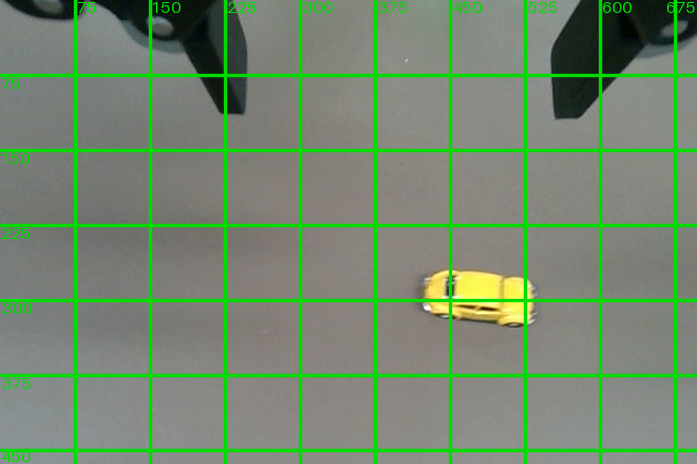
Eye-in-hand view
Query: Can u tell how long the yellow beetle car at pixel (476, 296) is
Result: Approx. 111 mm
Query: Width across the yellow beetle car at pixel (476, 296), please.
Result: Approx. 49 mm
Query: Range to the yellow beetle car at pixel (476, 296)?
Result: Approx. 500 mm
